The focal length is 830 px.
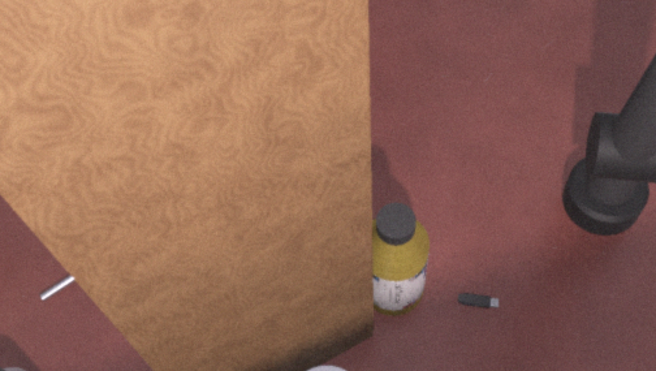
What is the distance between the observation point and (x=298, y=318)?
1.928 ft

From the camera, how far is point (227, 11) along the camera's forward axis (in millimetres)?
304

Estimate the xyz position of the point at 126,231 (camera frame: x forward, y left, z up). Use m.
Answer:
(0.385, 0.093, -0.021)

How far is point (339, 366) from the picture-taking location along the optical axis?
702mm

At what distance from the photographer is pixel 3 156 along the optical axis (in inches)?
11.97

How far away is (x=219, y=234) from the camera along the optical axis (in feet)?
1.418

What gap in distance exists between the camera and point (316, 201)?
45.8 centimetres

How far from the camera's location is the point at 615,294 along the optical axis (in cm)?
71.9

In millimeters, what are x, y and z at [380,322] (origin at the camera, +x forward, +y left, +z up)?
(719, -46, -120)

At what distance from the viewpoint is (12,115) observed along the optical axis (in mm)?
290

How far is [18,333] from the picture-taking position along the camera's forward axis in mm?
733

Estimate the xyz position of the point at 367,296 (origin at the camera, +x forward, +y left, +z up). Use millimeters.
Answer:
(625, -30, -84)
